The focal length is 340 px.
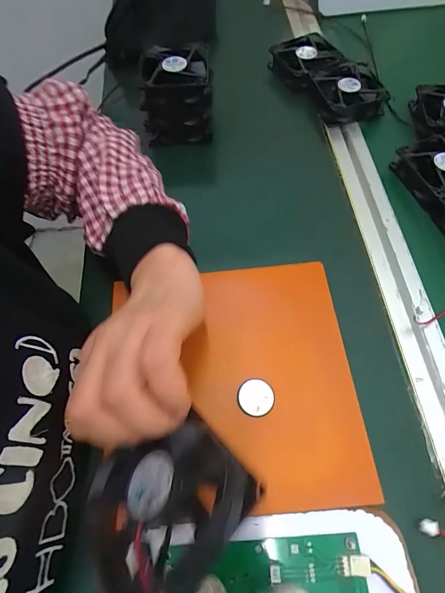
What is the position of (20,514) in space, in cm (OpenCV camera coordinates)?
(-11.8, 12.8, 20.0)

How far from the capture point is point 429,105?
1.448 ft

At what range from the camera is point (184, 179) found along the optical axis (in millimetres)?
517

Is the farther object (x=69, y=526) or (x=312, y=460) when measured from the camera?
(x=312, y=460)

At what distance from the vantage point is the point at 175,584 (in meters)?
0.154

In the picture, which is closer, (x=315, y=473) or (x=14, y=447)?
(x=14, y=447)

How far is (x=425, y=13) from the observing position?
57.9 cm

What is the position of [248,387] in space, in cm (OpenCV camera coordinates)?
(2.1, 7.4, 27.6)

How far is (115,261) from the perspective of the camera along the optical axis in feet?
1.008

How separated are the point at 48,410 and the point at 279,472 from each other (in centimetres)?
17.9

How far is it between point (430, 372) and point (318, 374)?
103 millimetres

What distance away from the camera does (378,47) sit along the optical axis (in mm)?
645

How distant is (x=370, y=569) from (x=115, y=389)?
207 millimetres

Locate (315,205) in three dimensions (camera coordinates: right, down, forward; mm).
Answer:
(163, -160, 598)

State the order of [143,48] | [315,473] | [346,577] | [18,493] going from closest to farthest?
[18,493]
[346,577]
[315,473]
[143,48]

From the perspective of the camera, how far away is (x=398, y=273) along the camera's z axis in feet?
1.158

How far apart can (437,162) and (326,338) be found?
25.2 centimetres

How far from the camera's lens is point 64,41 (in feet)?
1.710

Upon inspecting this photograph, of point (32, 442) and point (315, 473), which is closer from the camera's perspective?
point (32, 442)

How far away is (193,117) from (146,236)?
202 mm

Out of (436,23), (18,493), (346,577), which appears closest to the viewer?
(18,493)

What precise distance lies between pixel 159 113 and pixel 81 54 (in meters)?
0.223

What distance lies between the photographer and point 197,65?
0.411 m
